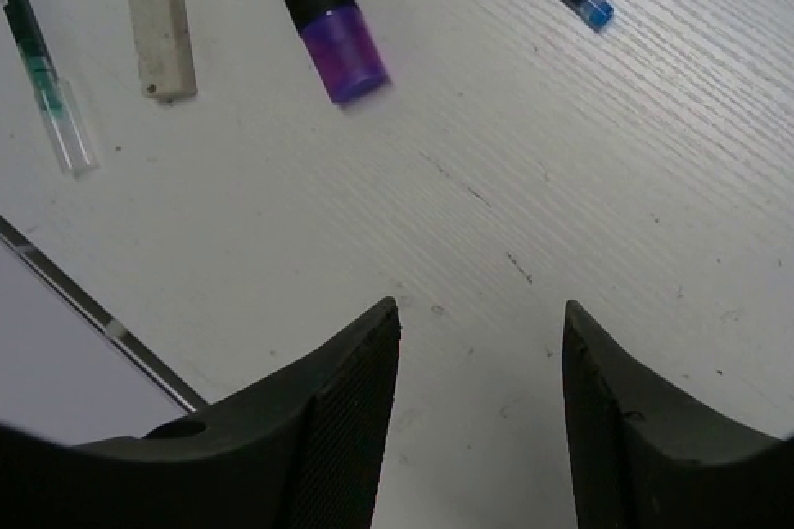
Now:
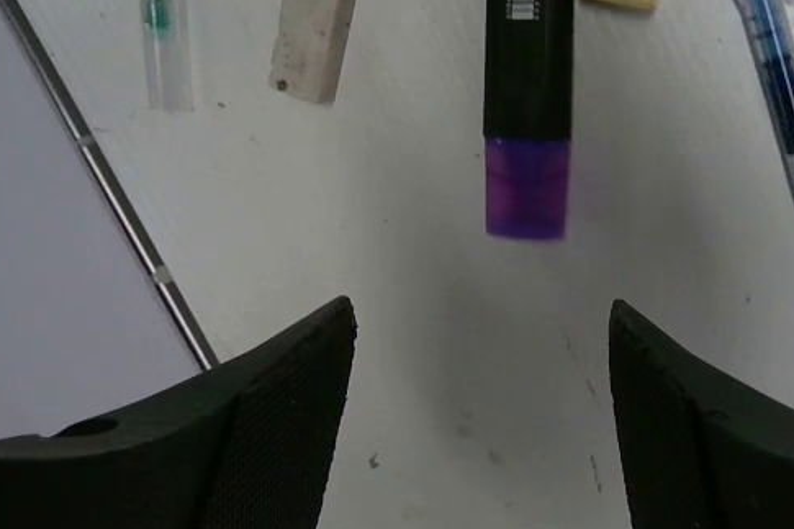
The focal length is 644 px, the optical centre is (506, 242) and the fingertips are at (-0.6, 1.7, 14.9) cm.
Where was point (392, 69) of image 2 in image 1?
[227, 45]
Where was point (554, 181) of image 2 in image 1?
[357, 35]
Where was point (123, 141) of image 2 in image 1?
[51, 226]
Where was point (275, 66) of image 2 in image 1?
[143, 78]
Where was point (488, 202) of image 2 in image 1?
[323, 80]
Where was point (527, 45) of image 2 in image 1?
out of view
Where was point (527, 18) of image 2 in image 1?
out of view
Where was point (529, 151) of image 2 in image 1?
[328, 20]
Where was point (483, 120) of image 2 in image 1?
[296, 30]
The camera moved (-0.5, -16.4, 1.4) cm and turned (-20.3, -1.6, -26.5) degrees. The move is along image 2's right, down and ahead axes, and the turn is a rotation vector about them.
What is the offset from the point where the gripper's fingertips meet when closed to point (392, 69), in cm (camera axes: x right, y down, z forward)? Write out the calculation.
In image 1: (227, 45)
Lens distortion: small
Without the rotation = (227, 45) rotated by (20.3, 1.6, 26.5) degrees = (387, -373)
Parallax in y = -373 - 69 = -442 px
Pixels from centre = -373 - 242 = -615 px
Depth = (focal length * move down - pixels from centre * move ahead) / parallax = (644 * (-16.4) - (-615) * 1.4) / (-442) = (-10561.6 - (-861)) / (-442) = -9700.6 / (-442) = 21.9 cm
Right of the camera = (x - centre x) * depth / focal length = (392 - 506) * 21.9 / 644 = -3.9 cm
Down from the camera = (y - centre y) * depth / focal length = (69 - 242) * 21.9 / 644 = -5.9 cm
Offset = (right, down, depth) - fingertips = (-3.9, -5.9, 21.9) - (-0.6, 1.7, 14.9) = (-3.3, -7.6, 7.0) cm
Between the fingers? no
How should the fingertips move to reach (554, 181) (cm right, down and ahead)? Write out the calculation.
In image 1: (357, 35)
Lens distortion: small
Without the rotation = (357, 35) rotated by (20.3, 1.6, 26.5) degrees = (536, -309)
Parallax in y = -309 - 181 = -490 px
Pixels from centre = -309 - 242 = -551 px
Depth = (focal length * move down - pixels from centre * move ahead) / parallax = (644 * (-16.4) - (-551) * 1.4) / (-490) = (-10561.6 - (-771.4)) / (-490) = -9790.2 / (-490) = 20.0 cm
Right of the camera = (x - centre x) * depth / focal length = (554 - 506) * 20.0 / 644 = 1.5 cm
Down from the camera = (y - centre y) * depth / focal length = (181 - 242) * 20.0 / 644 = -1.9 cm
Offset = (right, down, depth) - fingertips = (1.5, -1.9, 20.0) - (-0.6, 1.7, 14.9) = (2.1, -3.6, 5.1) cm
Between the fingers? no
